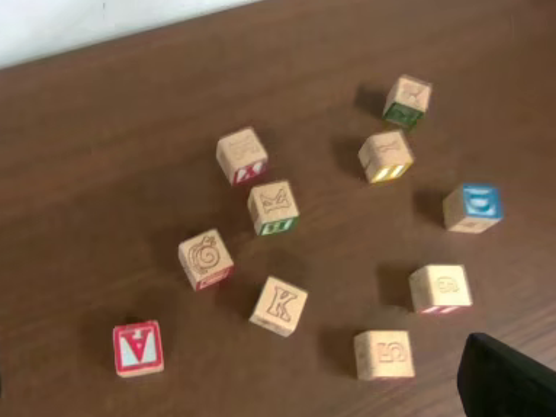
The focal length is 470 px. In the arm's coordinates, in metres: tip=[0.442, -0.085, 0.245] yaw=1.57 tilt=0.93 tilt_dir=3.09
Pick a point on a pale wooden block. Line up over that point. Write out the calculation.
Pale wooden block: at (386, 159)
Where the gripper would land: (200, 414)
Gap right in the picture ≈ 0.148 m
Gap up in the picture ≈ 0.195 m
Picture right, in the arm's axes = (cos(yaw), sin(yaw)) = (cos(1.57), sin(1.57)) = (0.001, 1.000)
Picture up, in the arm's axes = (-sin(yaw), cos(yaw)) = (-1.000, 0.001)
Move = gap right * picture right + gap up * picture up = 0.148 * (0.001, 1.000) + 0.195 * (-1.000, 0.001) = (-0.195, 0.148) m
Target = tip + move = (0.442, -0.085) + (-0.195, 0.148) = (0.247, 0.063) m
Distance to move = sqrt((-0.195)^2 + 0.148^2) = 0.245 m
Lined up already (within 0.02 m)? 0.245 >= 0.02, so no
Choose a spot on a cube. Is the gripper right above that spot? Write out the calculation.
Cube: at (381, 346)
Where the gripper would land: (200, 414)
Gap right in the picture ≈ 0.123 m
Gap up in the picture ≈ 0.043 m
Picture right, in the arm's axes = (cos(yaw), sin(yaw)) = (cos(1.57), sin(1.57)) = (0.001, 1.000)
Picture up, in the arm's axes = (-sin(yaw), cos(yaw)) = (-1.000, 0.001)
Move = gap right * picture right + gap up * picture up = 0.123 * (0.001, 1.000) + 0.043 * (-1.000, 0.001) = (-0.043, 0.123) m
Target = tip + move = (0.442, -0.085) + (-0.043, 0.123) = (0.399, 0.038) m
Distance to move = sqrt((-0.043)^2 + 0.123^2) = 0.130 m
Lined up (within 0.02 m)? 0.130 >= 0.02, so no
